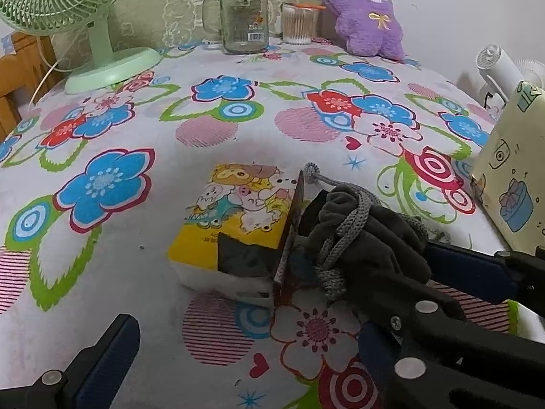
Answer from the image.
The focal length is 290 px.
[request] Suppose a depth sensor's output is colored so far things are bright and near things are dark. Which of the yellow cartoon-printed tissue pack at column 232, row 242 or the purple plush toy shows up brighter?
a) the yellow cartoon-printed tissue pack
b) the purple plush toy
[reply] b) the purple plush toy
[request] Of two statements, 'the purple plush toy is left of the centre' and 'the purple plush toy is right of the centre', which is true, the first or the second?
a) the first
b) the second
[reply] b) the second
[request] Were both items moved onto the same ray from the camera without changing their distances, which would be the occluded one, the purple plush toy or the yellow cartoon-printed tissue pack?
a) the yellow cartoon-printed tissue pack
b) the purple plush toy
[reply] b) the purple plush toy
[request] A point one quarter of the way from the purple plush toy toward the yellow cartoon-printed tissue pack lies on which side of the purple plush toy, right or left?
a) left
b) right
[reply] a) left
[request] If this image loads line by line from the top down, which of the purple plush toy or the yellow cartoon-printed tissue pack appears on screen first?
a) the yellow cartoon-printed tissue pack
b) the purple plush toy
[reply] b) the purple plush toy
